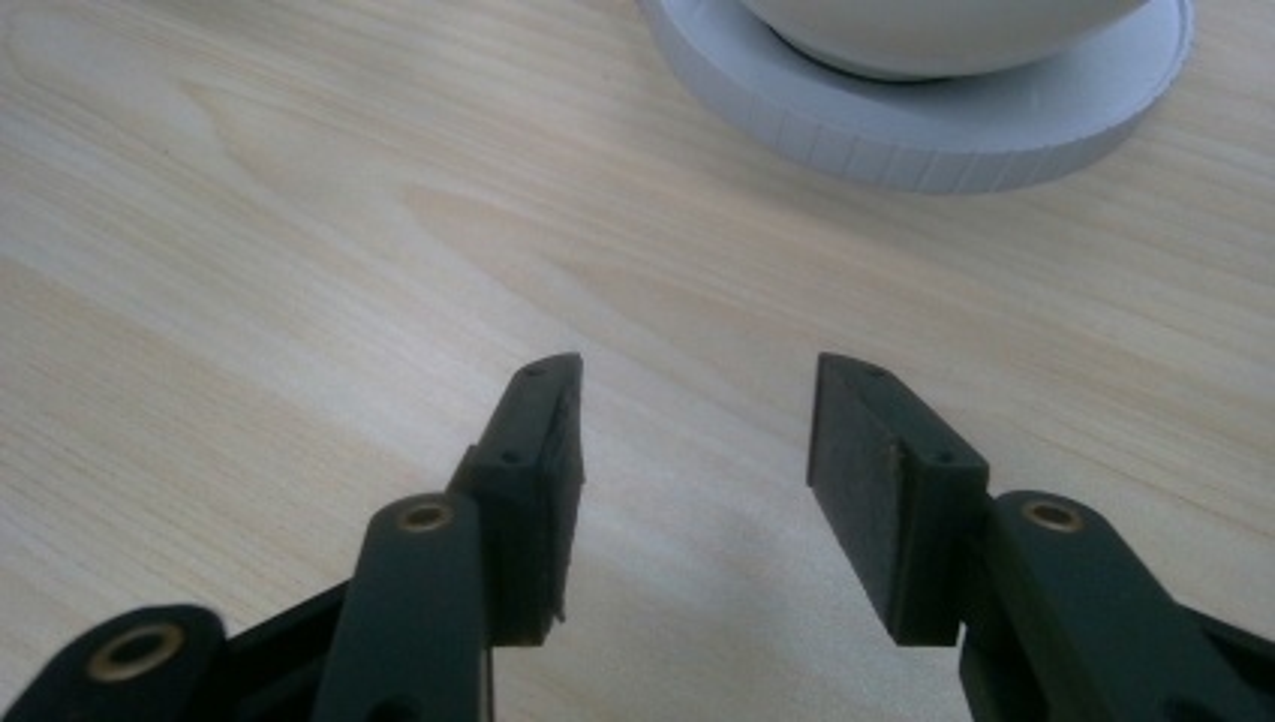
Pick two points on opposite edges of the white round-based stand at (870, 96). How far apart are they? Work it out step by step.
True span ≈ 12.4 cm
Edges: (699, 96), (1156, 96)
Span in pixels = 1156 − 699 = 457 px
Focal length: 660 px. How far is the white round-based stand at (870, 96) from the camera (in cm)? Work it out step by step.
Distance from the camera = focal length × true span / span in pixels = 660 × 12.4 / 457 = 17.9 cm
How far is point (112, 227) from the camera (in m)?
0.170
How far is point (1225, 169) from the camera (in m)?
0.184
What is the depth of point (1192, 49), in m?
0.206
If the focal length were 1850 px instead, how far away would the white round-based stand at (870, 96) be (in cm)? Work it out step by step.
Distance from the camera = focal length × true span / span in pixels = 1850 × 12.4 / 457 = 50.2 cm
